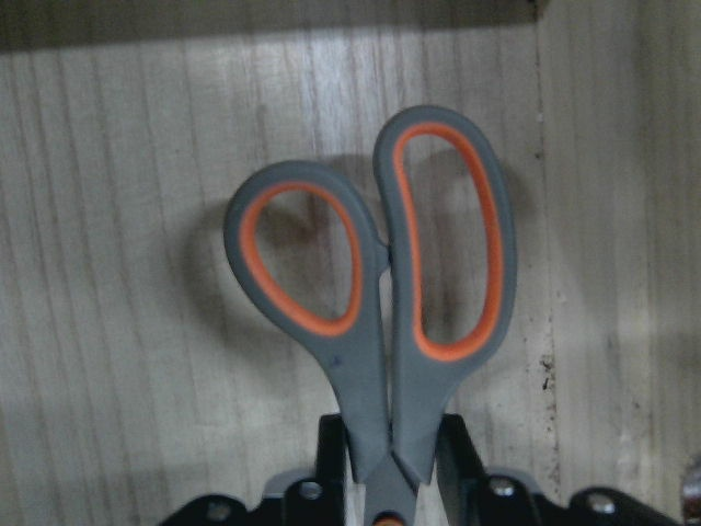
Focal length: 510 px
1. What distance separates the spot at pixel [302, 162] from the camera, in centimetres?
Estimated at 14.3cm.
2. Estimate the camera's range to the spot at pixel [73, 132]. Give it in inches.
Approximately 6.1in.
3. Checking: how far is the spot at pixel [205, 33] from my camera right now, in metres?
About 0.154m from the camera.
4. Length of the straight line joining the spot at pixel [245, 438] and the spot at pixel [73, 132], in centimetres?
11.1cm or so.
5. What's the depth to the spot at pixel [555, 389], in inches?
Close to 6.9in.
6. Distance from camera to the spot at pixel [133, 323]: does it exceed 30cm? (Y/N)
N
